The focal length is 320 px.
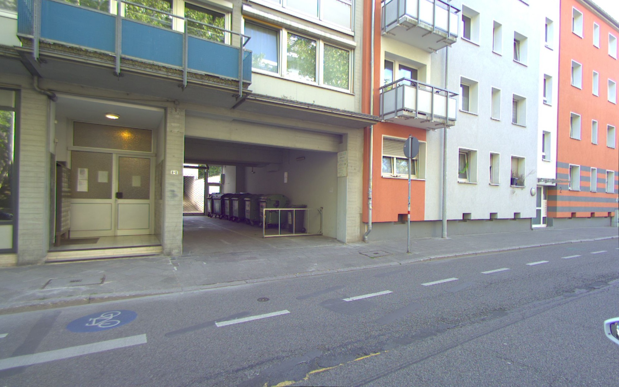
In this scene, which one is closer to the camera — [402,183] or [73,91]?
[73,91]

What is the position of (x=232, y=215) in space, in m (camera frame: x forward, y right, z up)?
(16.76, -4.18, -0.99)

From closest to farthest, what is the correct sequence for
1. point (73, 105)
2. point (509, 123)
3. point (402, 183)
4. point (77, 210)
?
point (73, 105), point (77, 210), point (402, 183), point (509, 123)

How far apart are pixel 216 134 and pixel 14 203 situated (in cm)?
432

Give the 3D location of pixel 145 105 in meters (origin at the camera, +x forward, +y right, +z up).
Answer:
(7.42, -3.88, 2.02)

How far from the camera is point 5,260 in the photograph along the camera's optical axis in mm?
6090

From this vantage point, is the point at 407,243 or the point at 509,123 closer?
the point at 407,243

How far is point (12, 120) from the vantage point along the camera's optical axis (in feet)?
20.0

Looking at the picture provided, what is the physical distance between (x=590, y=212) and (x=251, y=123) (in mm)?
21317

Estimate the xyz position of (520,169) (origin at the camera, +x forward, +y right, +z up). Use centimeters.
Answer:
(1518, 999, 121)

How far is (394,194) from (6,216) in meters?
9.93

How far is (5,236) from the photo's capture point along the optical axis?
6092 mm

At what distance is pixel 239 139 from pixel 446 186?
8.12 m

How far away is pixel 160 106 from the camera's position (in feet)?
24.8

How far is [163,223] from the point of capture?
292 inches

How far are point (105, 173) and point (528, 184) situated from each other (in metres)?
17.6

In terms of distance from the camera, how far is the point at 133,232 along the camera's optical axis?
9289 millimetres

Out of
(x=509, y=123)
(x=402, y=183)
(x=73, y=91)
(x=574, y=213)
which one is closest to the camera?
(x=73, y=91)

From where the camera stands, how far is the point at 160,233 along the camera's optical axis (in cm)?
762

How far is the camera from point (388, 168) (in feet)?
37.2

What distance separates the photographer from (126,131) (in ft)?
30.0

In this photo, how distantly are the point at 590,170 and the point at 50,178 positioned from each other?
25.7 metres

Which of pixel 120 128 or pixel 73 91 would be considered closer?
pixel 73 91
